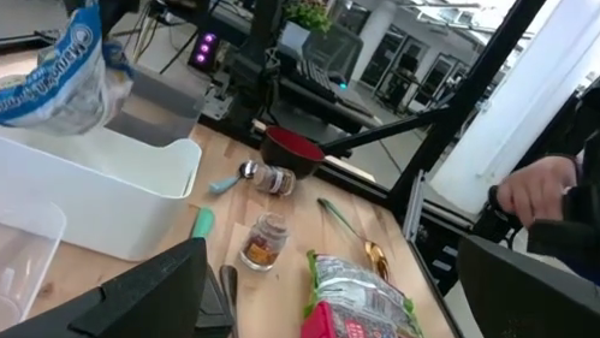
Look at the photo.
how far r the fingers from the packet seen at (49, 78)
Give it in mm. Leave out the unit.
=> 289
